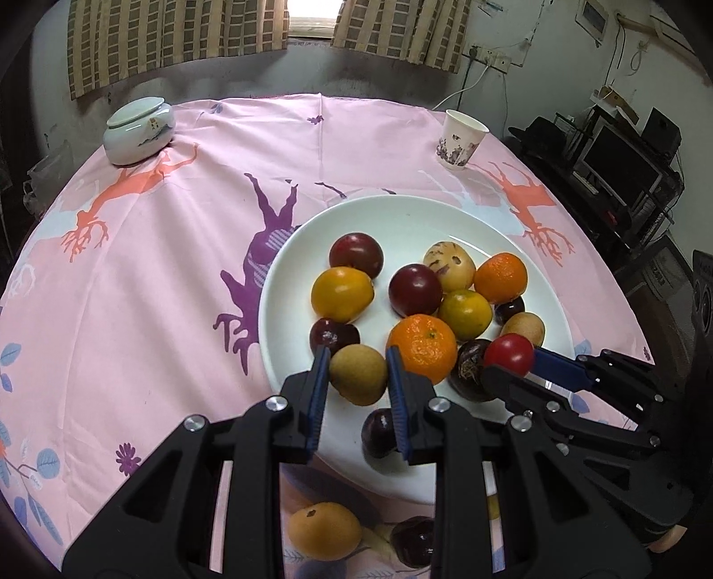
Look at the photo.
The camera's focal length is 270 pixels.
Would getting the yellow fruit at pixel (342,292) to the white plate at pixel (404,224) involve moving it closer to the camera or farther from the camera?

farther

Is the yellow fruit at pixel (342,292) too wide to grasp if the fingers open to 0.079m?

no

